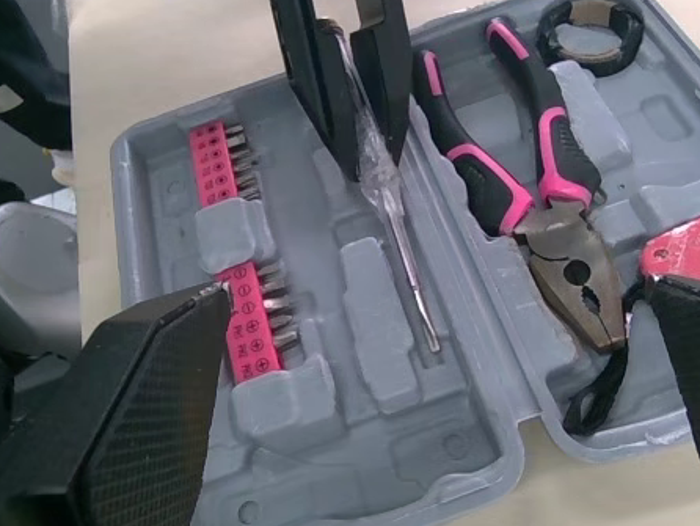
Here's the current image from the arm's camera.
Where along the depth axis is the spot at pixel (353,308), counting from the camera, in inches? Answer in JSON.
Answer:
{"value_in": 8.7}
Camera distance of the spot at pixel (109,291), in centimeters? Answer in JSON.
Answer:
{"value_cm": 26.8}
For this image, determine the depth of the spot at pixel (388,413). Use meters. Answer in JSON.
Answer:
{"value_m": 0.204}
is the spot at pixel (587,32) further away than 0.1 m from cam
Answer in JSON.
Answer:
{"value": true}
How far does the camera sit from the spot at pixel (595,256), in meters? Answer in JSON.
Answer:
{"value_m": 0.211}
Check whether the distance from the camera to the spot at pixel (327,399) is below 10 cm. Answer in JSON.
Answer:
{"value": false}
